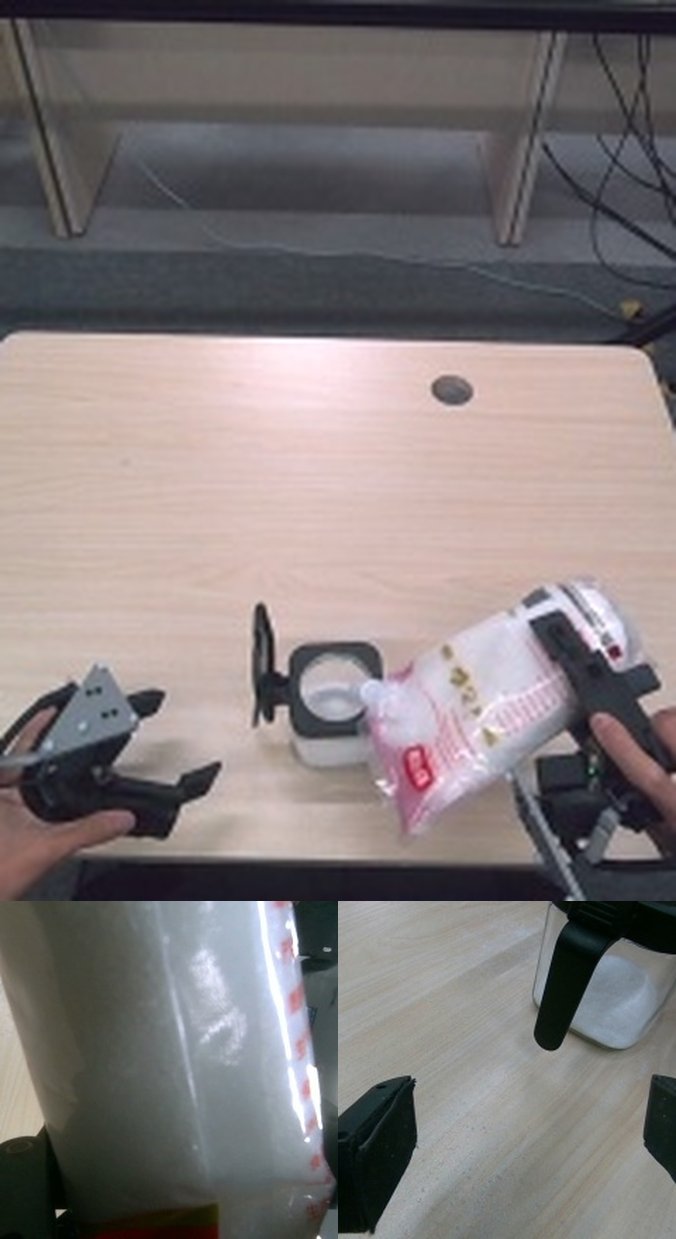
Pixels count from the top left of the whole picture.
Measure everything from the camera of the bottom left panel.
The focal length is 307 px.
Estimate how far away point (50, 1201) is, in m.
0.058
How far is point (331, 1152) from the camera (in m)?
0.074
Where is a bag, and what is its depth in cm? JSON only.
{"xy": [168, 1055], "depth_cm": 6.0}
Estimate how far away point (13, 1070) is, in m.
0.267
